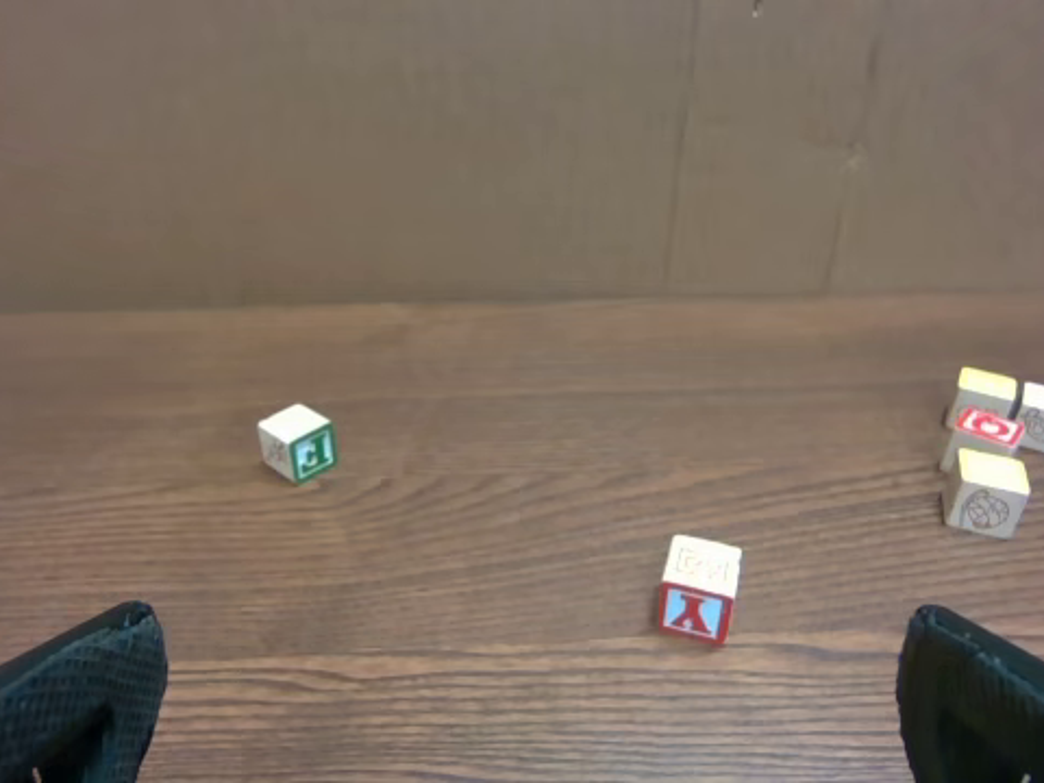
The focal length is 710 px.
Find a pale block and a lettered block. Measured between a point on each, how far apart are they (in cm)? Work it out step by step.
Pale block: pixel (986, 390), depth ≈ 42.3 cm
Lettered block: pixel (986, 490), depth ≈ 34.5 cm
Offset in the image plane ≈ 7.2 cm
Depth offset = 42.3 - 34.5 = 7.8 cm
Straight-line distance = √(offset in the image plane² + depth offset²) = √(7.2² + 7.8²) = 10.6 cm
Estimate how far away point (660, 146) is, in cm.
57.1
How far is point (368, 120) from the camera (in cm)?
55.9
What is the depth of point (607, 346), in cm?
54.5
